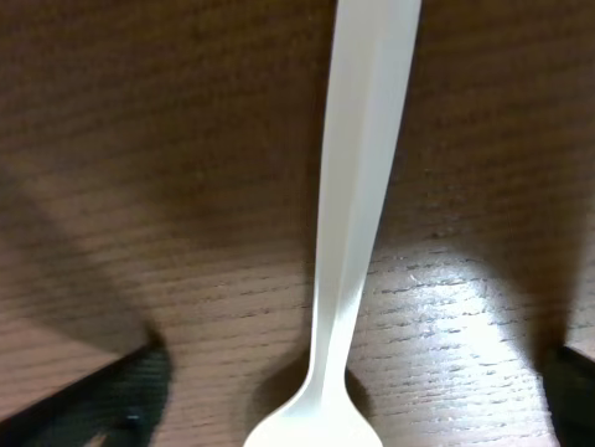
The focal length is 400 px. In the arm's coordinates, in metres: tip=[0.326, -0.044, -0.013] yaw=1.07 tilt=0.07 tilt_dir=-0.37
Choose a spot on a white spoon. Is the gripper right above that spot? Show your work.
White spoon: pixel (319, 420)
Going straight down, the gripper lands at: (347, 366)
Error right in the image ≈ -0.007 m
Error up in the image ≈ -0.012 m
Image right, in the arm's axes = (cos(yaw), sin(yaw)) = (cos(1.07), sin(1.07)) = (0.480, 0.877)
Image up, in the arm's axes = (-sin(yaw), cos(yaw)) = (-0.877, 0.480)
Move = error right * image right + error up * image up = -0.007 * (0.480, 0.877) + (-0.012) * (-0.877, 0.480) = (0.007, -0.012) m
Target = tip + move = (0.326, -0.044) + (0.007, -0.012) = (0.333, -0.056) m
Distance to move = sqrt(0.007^2 + (-0.012)^2) = 0.014 m
Lined up (within 0.02 m)? 0.014 < 0.02, so yes
